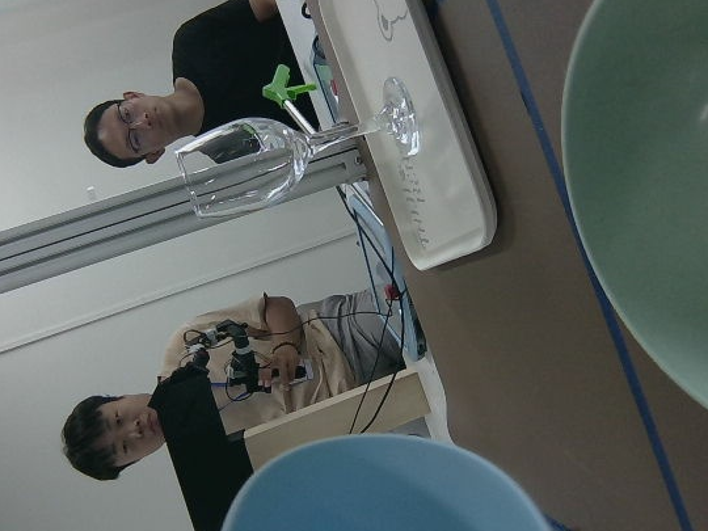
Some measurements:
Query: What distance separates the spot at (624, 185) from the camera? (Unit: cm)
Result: 21.5
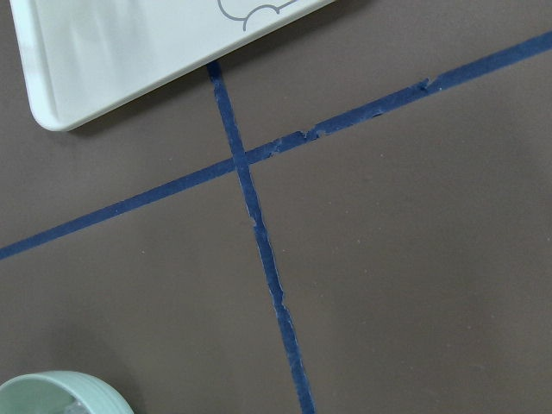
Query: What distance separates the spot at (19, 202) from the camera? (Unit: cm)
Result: 36.3
